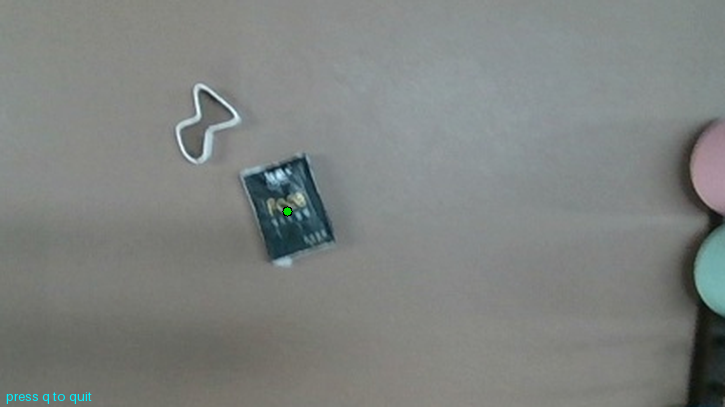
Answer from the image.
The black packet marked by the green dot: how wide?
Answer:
52 millimetres
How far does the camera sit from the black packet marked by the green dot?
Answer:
514 millimetres
